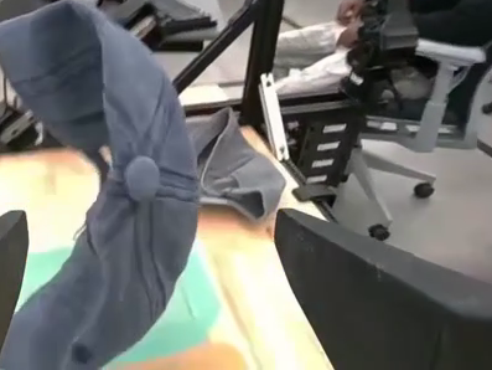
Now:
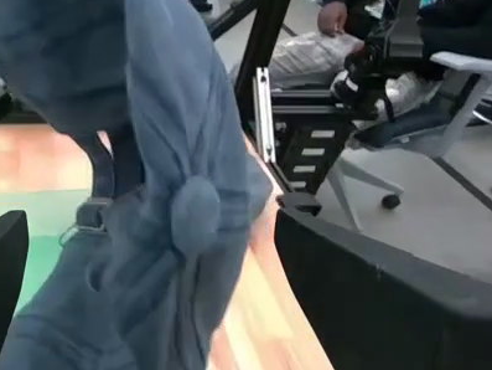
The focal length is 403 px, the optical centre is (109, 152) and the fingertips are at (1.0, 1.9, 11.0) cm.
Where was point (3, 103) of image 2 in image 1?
[30, 131]
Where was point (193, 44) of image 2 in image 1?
[146, 78]
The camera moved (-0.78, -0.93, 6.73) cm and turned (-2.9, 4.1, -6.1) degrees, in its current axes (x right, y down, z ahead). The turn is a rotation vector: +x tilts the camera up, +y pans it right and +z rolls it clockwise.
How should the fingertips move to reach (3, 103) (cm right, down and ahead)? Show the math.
Same point in image 1: (30, 131)
Lens distortion: small
Without the rotation = (30, 131) rotated by (2.9, -4.1, 6.1) degrees = (3, 100)
Shift in y = 100 - 103 = -3 px, too small to triangulate
Depth ≈ 30.9 cm
Right of the camera = (x - centre x) * depth / focal length = (3 - 109) * 30.9 / 403 = -8.1 cm
Down from the camera = (y - centre y) * depth / focal length = (103 - 152) * 30.9 / 403 = -3.8 cm
From the fingertips = (right, down, depth) - fingertips = (-8.1, -3.8, 30.9) - (1.0, 1.9, 11.0) = (-9.1, -5.7, 19.9) cm
Between the fingers? no
